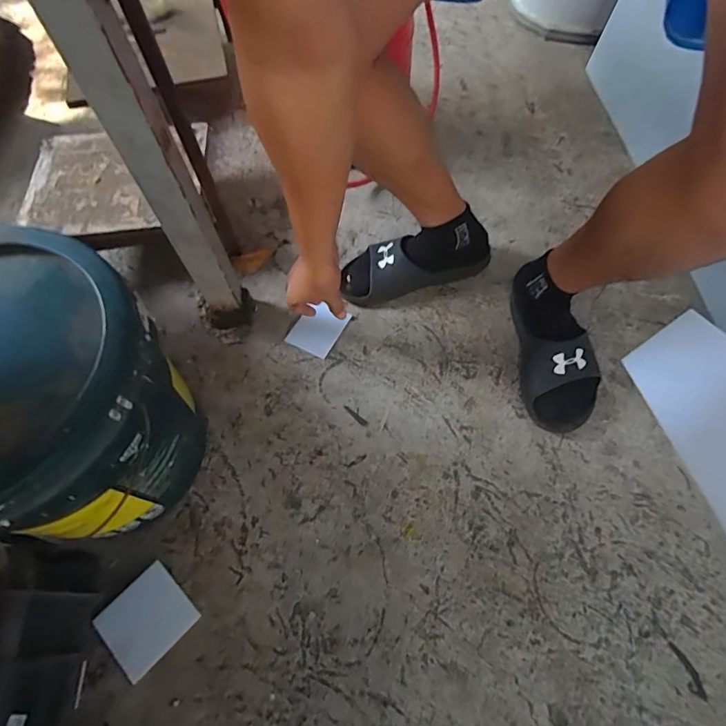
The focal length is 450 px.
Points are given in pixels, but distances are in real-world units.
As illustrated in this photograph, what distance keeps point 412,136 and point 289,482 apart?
0.509 m

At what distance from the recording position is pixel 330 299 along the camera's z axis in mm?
658

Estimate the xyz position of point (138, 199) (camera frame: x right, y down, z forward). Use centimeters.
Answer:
(-40.4, -29.3, 81.4)

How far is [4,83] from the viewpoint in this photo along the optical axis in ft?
3.959

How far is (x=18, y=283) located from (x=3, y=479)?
21.1 centimetres

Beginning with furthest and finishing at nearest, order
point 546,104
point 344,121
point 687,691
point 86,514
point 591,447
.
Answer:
point 546,104
point 591,447
point 687,691
point 86,514
point 344,121

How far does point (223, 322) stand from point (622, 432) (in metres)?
0.680

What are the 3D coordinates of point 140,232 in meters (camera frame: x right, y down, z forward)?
(-0.391, -0.230, 0.797)

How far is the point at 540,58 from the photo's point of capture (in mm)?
1144

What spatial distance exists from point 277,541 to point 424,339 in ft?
1.315

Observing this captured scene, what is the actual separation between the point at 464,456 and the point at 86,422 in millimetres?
502

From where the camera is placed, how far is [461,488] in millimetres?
668

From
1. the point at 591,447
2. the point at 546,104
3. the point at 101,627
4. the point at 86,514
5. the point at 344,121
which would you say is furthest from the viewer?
the point at 546,104

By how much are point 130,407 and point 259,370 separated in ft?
1.152

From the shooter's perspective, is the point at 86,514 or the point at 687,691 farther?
the point at 687,691

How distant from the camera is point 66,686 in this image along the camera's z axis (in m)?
0.550

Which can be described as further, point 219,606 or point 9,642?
point 219,606

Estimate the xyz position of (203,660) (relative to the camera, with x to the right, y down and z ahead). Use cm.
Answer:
(-20.6, 38.4, 58.4)

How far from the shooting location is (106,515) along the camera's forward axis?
0.510m

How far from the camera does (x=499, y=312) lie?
817mm

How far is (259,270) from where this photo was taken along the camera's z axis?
883 millimetres

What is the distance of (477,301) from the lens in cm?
82.5

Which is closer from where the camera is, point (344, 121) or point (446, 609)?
point (344, 121)
